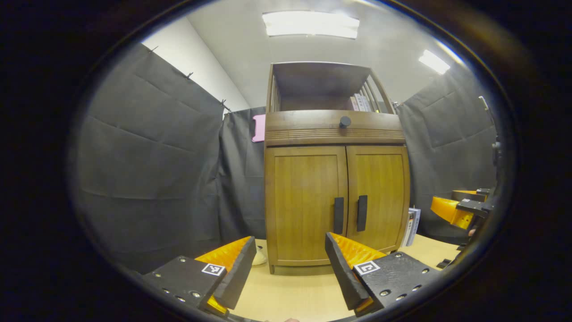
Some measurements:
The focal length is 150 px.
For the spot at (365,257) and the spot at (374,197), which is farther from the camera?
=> the spot at (374,197)
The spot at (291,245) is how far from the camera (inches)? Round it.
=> 10 inches
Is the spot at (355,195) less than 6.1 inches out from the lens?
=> no
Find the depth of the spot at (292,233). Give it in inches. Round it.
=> 10 inches
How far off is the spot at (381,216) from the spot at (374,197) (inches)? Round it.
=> 2 inches
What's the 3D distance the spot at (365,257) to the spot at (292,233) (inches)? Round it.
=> 9 inches
